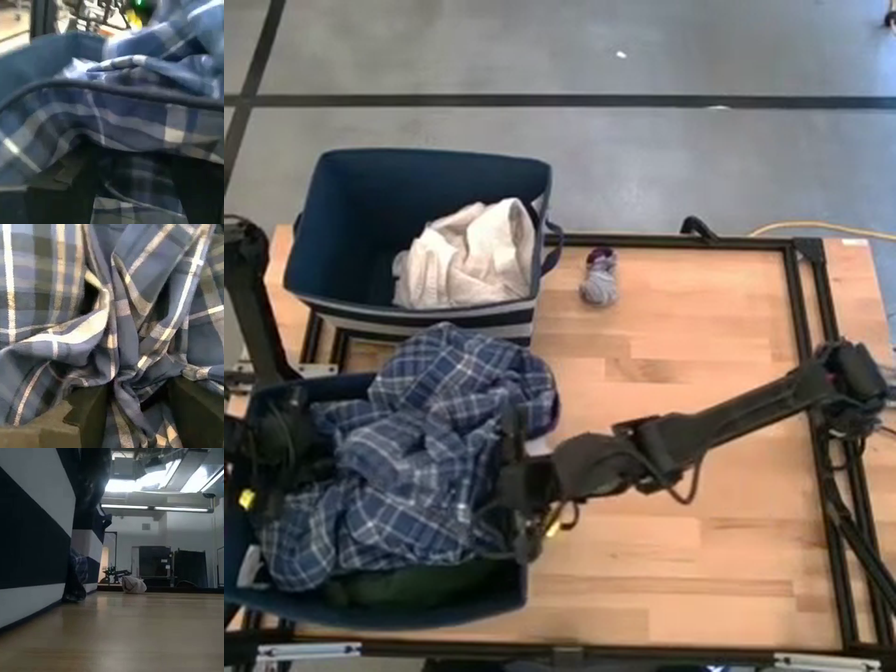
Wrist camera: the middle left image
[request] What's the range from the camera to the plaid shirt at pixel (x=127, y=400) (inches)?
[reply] I'd estimate 3.4 inches.
